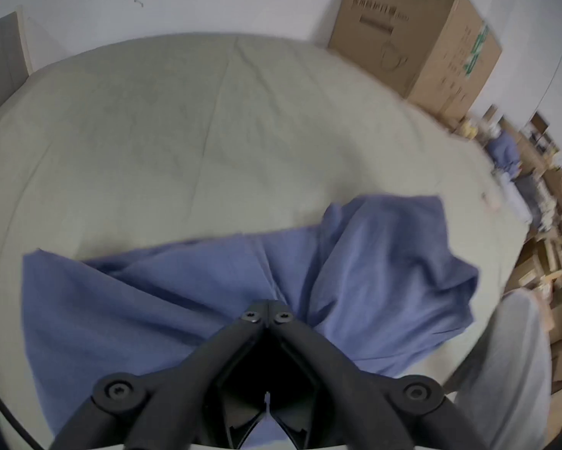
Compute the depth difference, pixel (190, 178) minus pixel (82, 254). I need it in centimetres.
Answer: 7.4
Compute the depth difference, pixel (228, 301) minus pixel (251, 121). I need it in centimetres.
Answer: -14.9
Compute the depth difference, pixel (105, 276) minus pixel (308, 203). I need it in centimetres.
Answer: -11.8
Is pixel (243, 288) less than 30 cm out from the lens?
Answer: Yes
